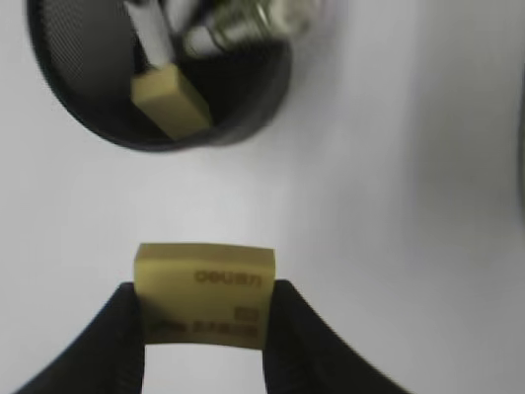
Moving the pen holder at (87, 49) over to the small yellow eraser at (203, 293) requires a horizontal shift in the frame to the right.
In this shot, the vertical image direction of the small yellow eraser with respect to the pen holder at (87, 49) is down.
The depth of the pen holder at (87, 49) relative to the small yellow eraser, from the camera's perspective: farther.
